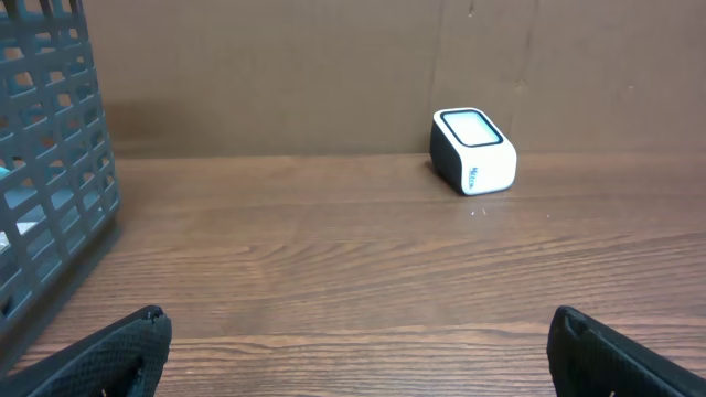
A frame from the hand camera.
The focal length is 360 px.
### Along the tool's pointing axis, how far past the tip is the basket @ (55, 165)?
203 mm

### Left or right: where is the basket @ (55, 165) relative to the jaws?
left

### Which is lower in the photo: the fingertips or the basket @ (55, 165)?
the fingertips

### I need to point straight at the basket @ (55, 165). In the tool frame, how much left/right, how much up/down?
246 mm left and 32 mm down

